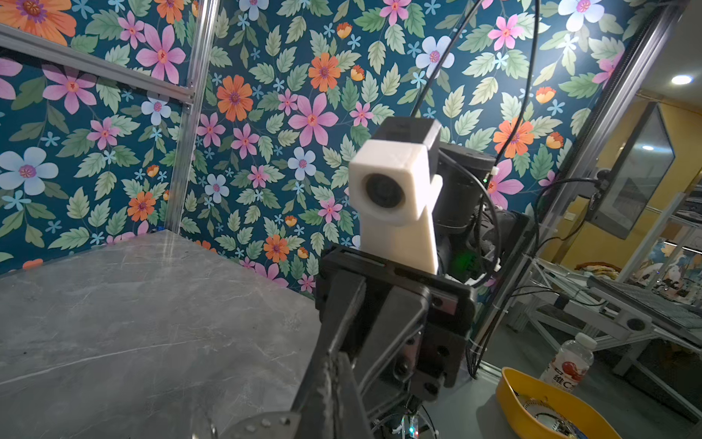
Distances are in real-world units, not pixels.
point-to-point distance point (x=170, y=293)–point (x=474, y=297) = 64.5 centimeters.
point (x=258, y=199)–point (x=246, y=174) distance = 8.1 centimeters.
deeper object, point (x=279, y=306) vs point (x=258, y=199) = Point (x=258, y=199).
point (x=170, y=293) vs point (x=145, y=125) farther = Point (x=145, y=125).
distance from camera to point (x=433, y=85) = 65.1 centimeters.
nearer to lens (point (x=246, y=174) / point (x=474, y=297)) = Point (x=474, y=297).
